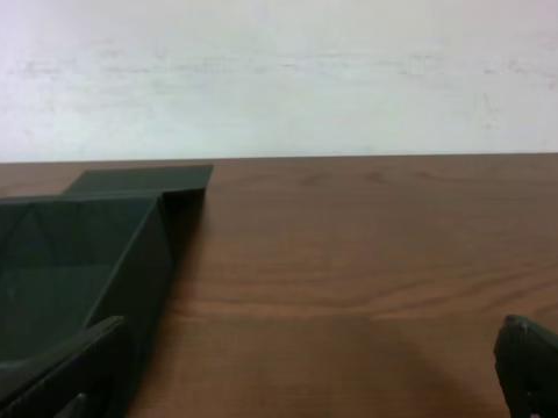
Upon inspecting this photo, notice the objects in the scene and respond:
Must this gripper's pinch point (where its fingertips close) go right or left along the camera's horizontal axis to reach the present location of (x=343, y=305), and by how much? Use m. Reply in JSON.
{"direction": "right", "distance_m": 0.049}

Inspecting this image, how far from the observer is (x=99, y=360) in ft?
0.283

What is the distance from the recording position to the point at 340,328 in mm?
309

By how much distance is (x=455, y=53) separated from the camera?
0.537 m

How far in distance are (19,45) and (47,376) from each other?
26.03 inches

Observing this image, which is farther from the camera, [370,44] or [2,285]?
[370,44]

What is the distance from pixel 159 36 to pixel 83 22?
0.350 ft

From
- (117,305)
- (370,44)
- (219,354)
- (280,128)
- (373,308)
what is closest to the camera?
(117,305)

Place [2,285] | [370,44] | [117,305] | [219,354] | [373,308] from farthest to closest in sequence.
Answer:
1. [370,44]
2. [2,285]
3. [373,308]
4. [219,354]
5. [117,305]

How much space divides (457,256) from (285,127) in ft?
1.125

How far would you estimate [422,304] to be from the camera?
0.323m

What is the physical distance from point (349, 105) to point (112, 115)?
0.376 meters

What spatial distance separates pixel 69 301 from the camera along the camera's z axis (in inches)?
14.13

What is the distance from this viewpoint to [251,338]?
0.307 m

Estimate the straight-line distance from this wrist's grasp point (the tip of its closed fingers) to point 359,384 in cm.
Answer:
19.7

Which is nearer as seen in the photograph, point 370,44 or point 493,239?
point 493,239

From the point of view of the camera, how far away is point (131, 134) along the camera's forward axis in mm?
633

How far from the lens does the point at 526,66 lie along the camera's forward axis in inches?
21.18

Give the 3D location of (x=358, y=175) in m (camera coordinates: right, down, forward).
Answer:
(0.118, -0.049, 0.549)

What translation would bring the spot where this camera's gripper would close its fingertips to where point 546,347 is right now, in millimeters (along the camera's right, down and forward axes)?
(46, -6, -23)

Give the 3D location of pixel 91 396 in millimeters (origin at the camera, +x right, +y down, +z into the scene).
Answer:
(-42, 42, 88)

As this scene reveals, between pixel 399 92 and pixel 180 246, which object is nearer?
pixel 180 246

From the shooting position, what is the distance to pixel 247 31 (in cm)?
54.4

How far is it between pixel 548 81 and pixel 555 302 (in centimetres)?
40.6

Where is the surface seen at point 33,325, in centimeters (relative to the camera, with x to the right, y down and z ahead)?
(-20.8, 9.9, 33.7)

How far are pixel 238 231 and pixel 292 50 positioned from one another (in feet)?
0.950

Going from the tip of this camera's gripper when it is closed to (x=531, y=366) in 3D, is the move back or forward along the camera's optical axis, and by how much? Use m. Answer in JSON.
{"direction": "back", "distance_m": 0.021}
